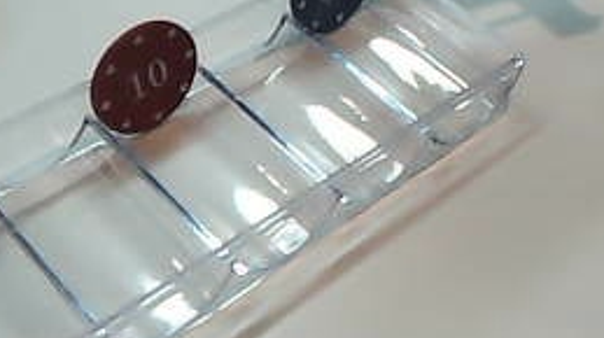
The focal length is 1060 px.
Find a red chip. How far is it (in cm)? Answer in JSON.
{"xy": [148, 68], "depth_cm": 31.7}
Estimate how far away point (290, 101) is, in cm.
35.0
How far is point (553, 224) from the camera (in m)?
0.326
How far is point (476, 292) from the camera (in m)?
0.305
